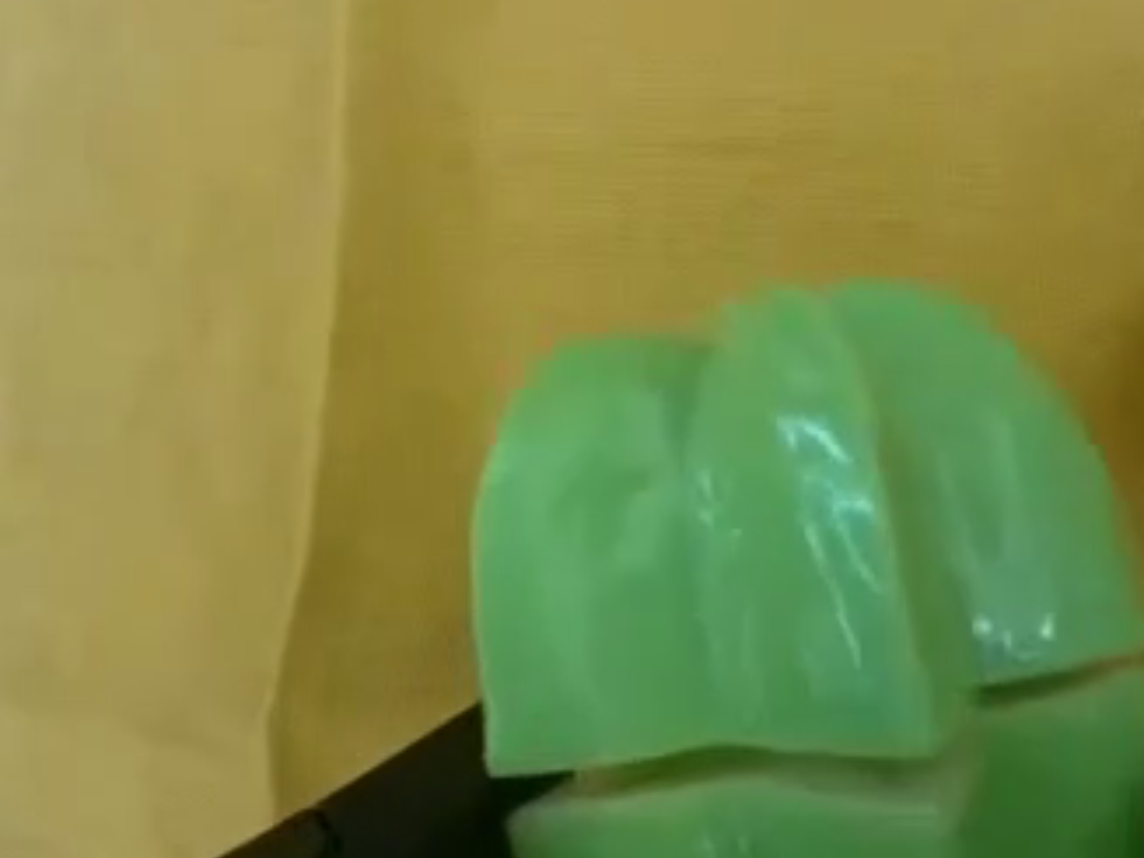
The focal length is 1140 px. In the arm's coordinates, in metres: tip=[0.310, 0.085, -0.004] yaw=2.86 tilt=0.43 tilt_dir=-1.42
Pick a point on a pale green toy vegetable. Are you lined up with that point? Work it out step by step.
Pale green toy vegetable: pixel (806, 691)
Where the gripper would land: (836, 724)
Offset right in the image ≈ 0.002 m
Offset up in the image ≈ 0.008 m
Image right, in the arm's axes = (cos(yaw), sin(yaw)) = (cos(2.86), sin(2.86)) = (-0.961, 0.278)
Image up, in the arm's axes = (-sin(yaw), cos(yaw)) = (-0.278, -0.961)
Move = offset right * image right + offset up * image up = 0.002 * (-0.961, 0.278) + 0.008 * (-0.278, -0.961) = (-0.004, -0.007) m
Goal = tip + move = (0.310, 0.085) + (-0.004, -0.007) = (0.306, 0.078) m
Distance to move = sqrt((-0.004)^2 + (-0.007)^2) = 0.008 m
Lined up (within 0.02 m)? 0.008 < 0.02, so yes
